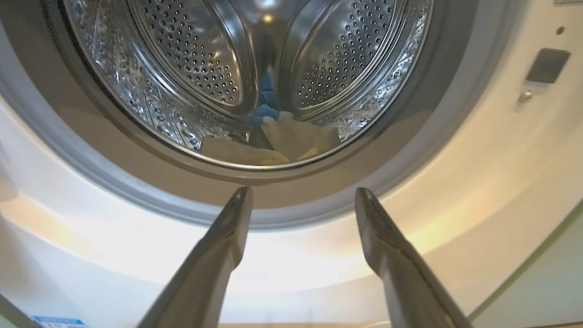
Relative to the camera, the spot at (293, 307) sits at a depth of 0.32 meters.
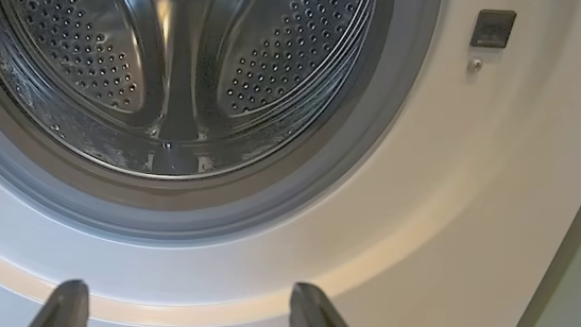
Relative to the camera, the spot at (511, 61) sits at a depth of 0.35 meters.
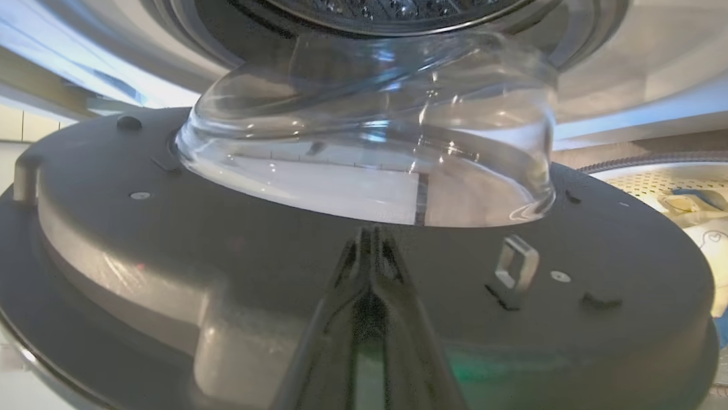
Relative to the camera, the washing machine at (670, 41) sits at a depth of 0.18 meters.
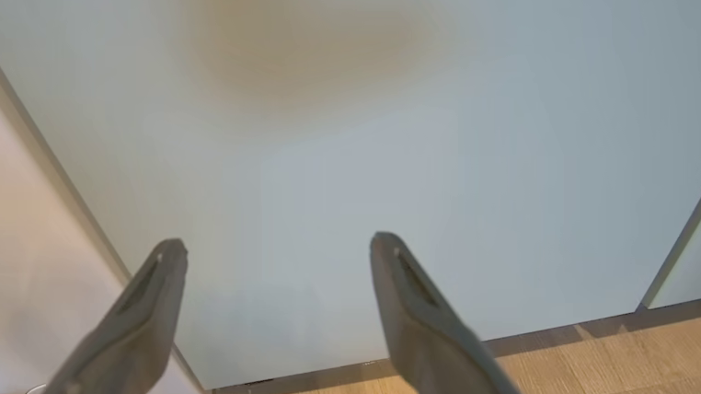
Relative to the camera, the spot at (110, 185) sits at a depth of 0.24 meters.
